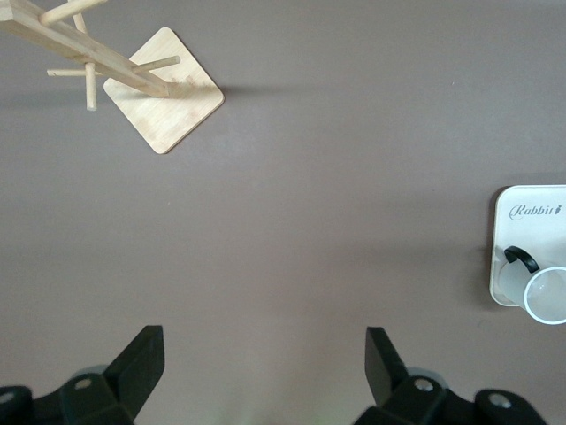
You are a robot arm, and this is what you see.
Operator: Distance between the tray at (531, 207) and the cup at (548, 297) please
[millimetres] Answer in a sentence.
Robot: Between the tray at (531, 207) and the cup at (548, 297), the distance is 155 millimetres.
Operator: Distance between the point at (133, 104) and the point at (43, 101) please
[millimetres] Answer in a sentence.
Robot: Between the point at (133, 104) and the point at (43, 101), the distance is 172 millimetres.
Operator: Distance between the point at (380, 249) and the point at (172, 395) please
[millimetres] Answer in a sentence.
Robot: Between the point at (380, 249) and the point at (172, 395), the distance is 515 millimetres.
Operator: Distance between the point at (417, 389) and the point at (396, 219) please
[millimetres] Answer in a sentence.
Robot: Between the point at (417, 389) and the point at (396, 219), the distance is 543 millimetres.
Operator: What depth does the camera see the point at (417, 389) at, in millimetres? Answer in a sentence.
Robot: The distance between the lens and the point at (417, 389) is 102 millimetres.
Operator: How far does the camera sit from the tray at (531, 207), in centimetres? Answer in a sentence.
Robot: The distance between the lens and the tray at (531, 207) is 60.2 centimetres.
